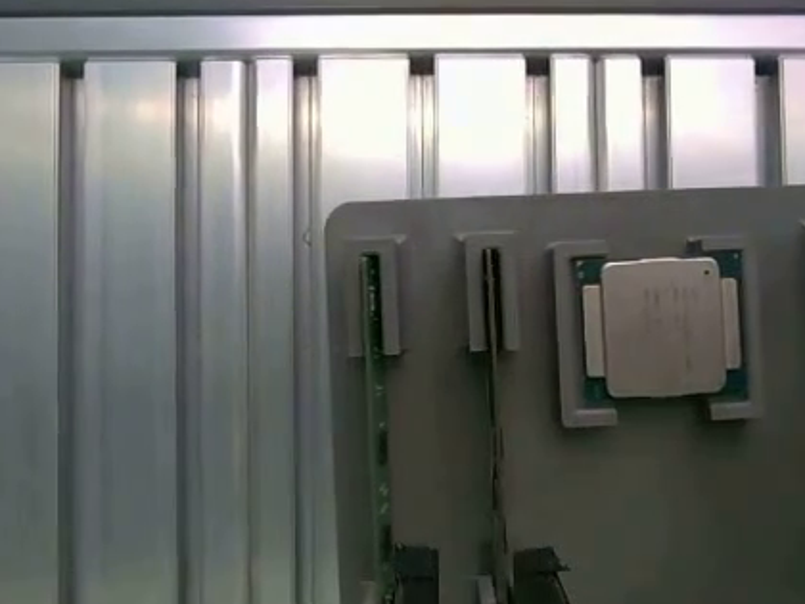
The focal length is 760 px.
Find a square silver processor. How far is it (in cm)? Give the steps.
Location: (664, 342)
Endpoints: (660, 258), (667, 396)
Apparent span = √((667 − 660)² + (396 − 258)²) = 138 px
Real span ≈ 4.3 cm
Depth = focal length × real span ÷ apparent span = 760 × 4.3 ÷ 138 = 23.7 cm
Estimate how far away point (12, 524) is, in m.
0.249
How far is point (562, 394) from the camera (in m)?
0.237
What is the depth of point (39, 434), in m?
0.250
